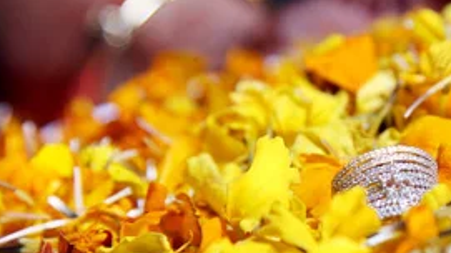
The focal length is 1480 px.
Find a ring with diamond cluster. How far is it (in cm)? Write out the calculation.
Pixel: (390, 178)
Endpoints: (332, 183), (436, 173)
Apparent size = sqrt((436 - 332)^2 + (183 - 173)^2) = 104 px
Actual size: about 2.0 cm
Distance = focal length * actual size / apparent size = 1480 * 2.0 / 104 = 28.5 cm
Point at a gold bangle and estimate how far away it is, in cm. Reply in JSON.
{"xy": [148, 2], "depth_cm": 52.7}
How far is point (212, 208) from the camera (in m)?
0.29
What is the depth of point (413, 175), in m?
0.28
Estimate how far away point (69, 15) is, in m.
0.57
